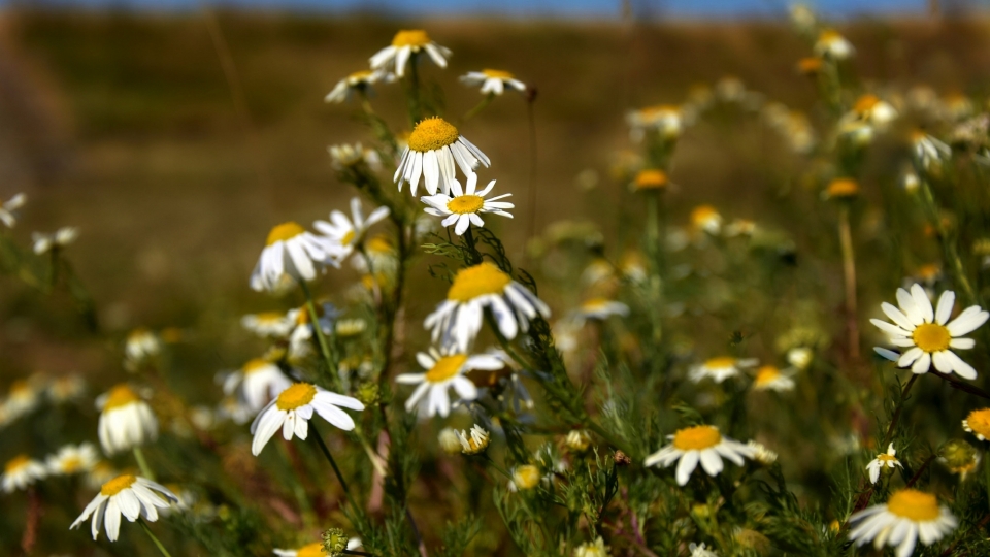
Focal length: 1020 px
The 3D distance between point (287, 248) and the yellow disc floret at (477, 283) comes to 9 centimetres.
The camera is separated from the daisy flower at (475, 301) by 21 centimetres.
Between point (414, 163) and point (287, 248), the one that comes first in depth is point (414, 163).
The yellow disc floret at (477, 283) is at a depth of 21 centimetres.
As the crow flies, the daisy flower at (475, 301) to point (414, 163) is 5 centimetres.
